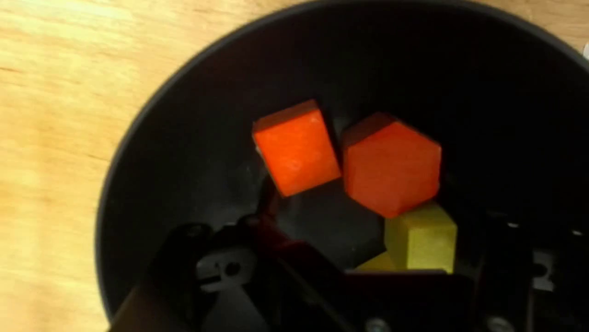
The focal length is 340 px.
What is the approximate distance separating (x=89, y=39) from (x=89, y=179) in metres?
0.07

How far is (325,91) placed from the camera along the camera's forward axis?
13.7 centimetres

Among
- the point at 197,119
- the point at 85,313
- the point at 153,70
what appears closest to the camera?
the point at 197,119

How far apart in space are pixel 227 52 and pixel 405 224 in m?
0.09

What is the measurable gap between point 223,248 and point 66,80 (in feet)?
0.38

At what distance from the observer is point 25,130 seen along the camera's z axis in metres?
0.17

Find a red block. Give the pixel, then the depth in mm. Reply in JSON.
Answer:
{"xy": [393, 168], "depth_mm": 132}

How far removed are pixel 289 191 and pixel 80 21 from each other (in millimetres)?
119

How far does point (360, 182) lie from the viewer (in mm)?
134

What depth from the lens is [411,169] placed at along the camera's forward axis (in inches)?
5.20

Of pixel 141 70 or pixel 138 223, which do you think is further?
pixel 141 70

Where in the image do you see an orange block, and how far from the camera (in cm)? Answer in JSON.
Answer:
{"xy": [297, 149], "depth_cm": 13.5}

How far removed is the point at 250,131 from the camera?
0.14m

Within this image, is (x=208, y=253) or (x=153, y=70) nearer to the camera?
(x=208, y=253)

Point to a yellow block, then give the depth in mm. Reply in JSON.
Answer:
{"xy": [430, 239], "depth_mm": 132}

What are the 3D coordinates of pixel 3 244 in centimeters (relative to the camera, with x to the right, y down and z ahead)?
(-16.1, 4.2, 18.6)

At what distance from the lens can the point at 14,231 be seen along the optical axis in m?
0.18

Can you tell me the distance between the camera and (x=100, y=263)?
10.7cm

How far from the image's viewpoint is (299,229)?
16.8 cm

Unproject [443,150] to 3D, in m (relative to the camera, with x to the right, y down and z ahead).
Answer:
(0.064, -0.008, 0.145)
